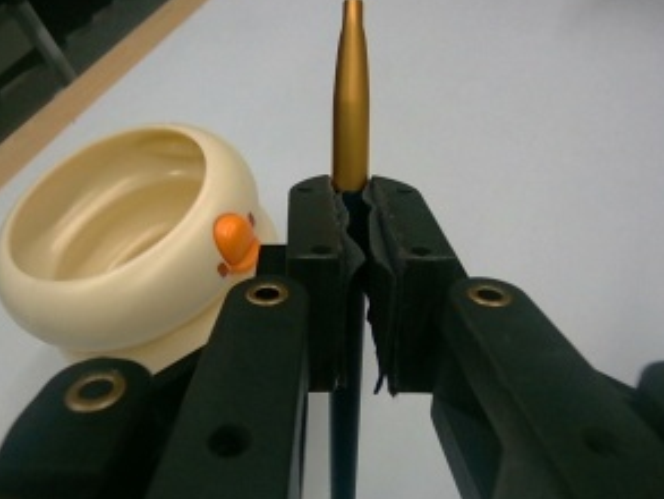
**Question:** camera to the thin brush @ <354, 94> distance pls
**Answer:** Depth: 106 millimetres.

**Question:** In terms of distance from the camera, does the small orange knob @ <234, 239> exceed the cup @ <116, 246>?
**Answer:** No.

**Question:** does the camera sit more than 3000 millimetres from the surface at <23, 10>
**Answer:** No.

